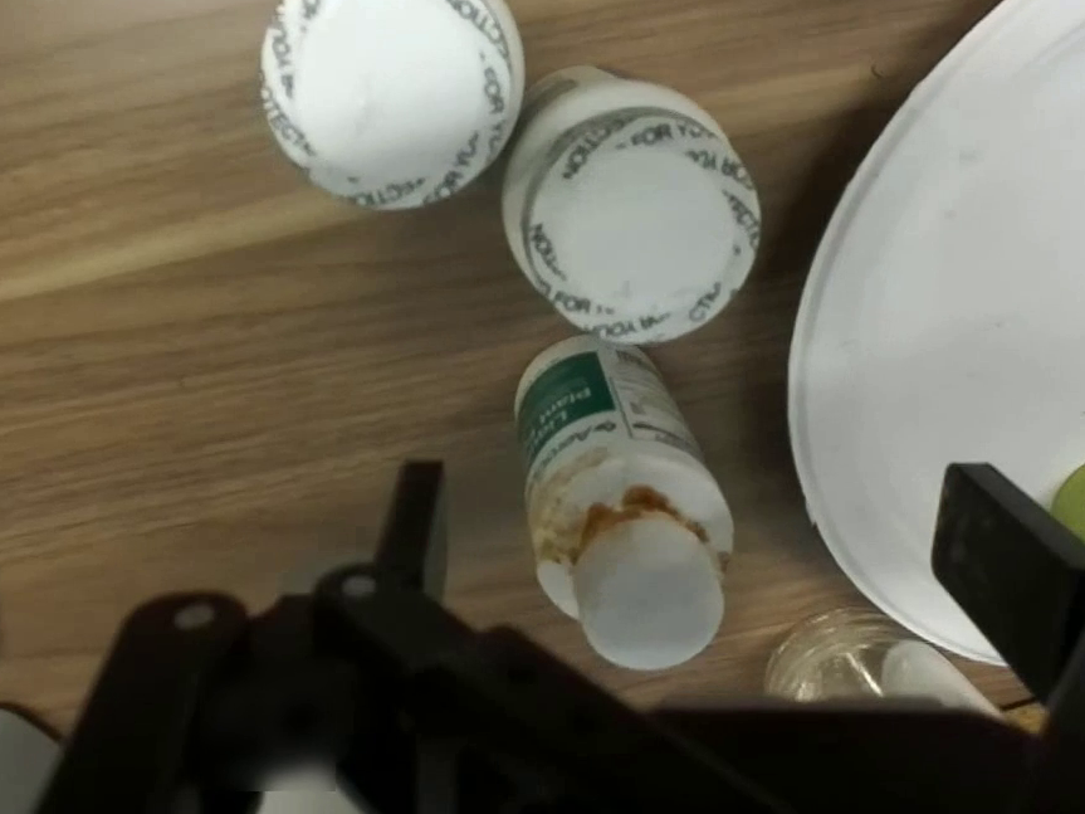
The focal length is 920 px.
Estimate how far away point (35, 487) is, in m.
0.26
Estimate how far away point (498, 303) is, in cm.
24.5
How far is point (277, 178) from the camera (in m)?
0.23
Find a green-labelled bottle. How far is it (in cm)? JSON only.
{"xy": [619, 461], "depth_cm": 18.2}
